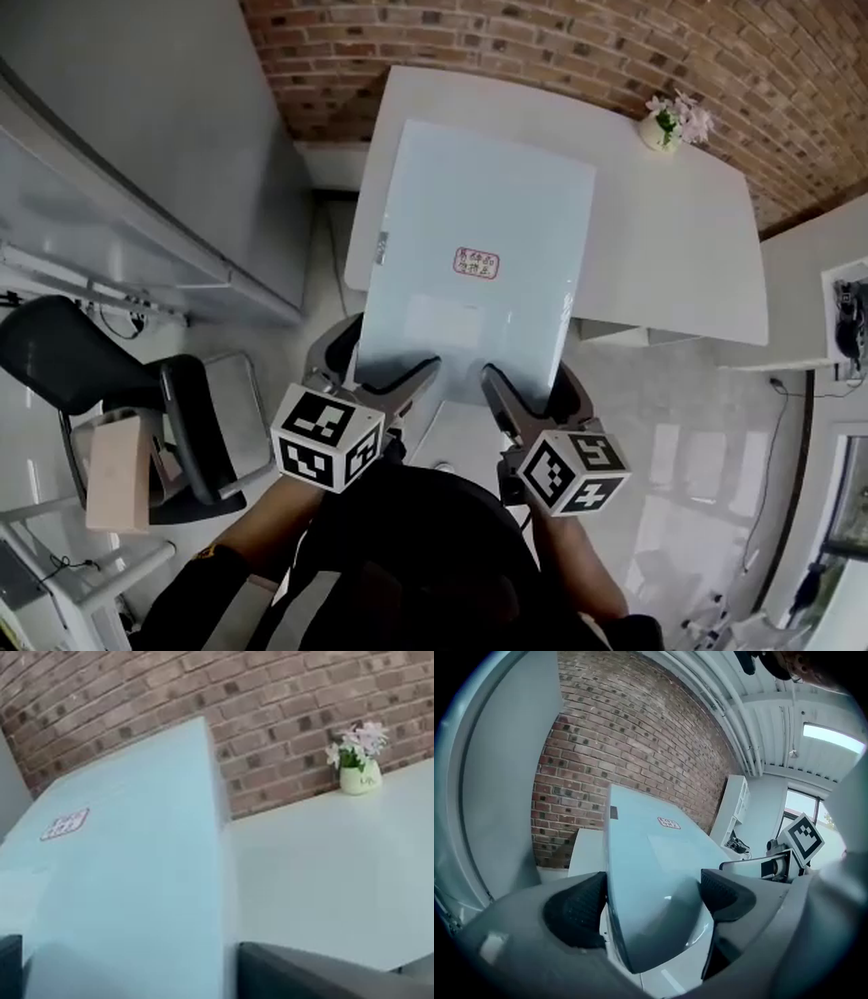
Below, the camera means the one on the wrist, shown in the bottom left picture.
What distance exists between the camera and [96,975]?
0.209 feet

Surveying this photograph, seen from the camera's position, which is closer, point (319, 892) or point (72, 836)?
point (72, 836)

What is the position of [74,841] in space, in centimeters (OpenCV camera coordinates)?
(-7.3, 0.9, 10.9)

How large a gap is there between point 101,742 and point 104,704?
127 mm

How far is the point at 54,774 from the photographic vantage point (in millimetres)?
724

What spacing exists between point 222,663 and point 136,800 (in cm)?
71.3

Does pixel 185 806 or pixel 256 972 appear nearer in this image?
pixel 256 972

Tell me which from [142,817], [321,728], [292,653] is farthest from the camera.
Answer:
[321,728]

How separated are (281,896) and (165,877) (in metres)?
0.410

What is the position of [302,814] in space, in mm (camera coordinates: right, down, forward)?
(246, -29, 725)

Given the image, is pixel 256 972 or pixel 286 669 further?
pixel 286 669

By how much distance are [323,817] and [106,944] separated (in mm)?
684

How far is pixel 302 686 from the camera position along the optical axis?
2.298 ft

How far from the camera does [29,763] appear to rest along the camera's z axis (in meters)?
0.696

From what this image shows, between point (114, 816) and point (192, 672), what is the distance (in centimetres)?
70.4

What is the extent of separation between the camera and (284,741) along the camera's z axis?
2.481ft

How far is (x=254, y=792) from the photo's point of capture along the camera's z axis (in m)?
0.807

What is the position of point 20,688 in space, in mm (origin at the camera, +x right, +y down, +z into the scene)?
(-657, -510, 590)

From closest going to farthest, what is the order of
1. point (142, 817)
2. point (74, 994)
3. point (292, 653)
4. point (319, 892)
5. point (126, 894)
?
point (74, 994) → point (126, 894) → point (142, 817) → point (319, 892) → point (292, 653)

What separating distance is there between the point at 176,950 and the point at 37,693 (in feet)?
3.087

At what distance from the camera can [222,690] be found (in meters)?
0.687

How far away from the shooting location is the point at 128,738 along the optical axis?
709 mm

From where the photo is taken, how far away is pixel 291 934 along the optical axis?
0.375 meters
